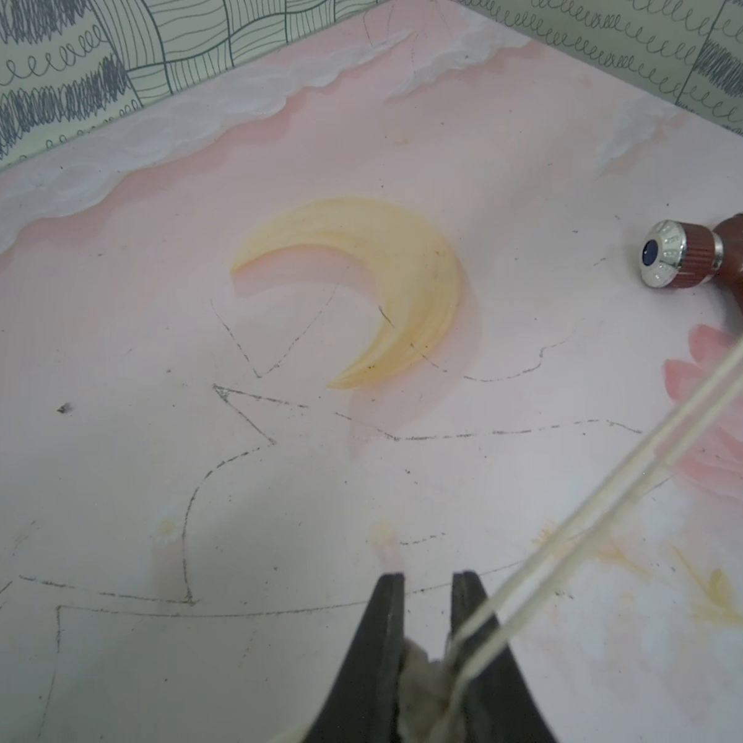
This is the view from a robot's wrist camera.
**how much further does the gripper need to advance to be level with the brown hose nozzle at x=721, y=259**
194mm.

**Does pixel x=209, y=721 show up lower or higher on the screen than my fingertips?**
Lower.

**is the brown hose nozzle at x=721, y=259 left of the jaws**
No.

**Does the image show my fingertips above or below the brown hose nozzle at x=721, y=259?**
Below.

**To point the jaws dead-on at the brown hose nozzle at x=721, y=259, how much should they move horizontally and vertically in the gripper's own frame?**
182mm to the right, then 25mm up.

